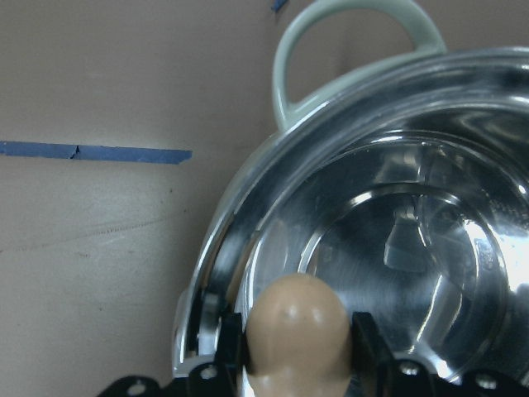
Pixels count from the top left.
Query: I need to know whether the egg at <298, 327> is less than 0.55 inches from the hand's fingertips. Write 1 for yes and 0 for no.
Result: 0
